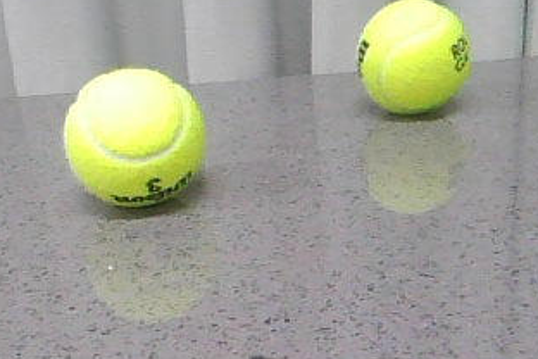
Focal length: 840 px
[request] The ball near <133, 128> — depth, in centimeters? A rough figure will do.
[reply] 39 cm.
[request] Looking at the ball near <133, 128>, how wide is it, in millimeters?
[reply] 66 mm.
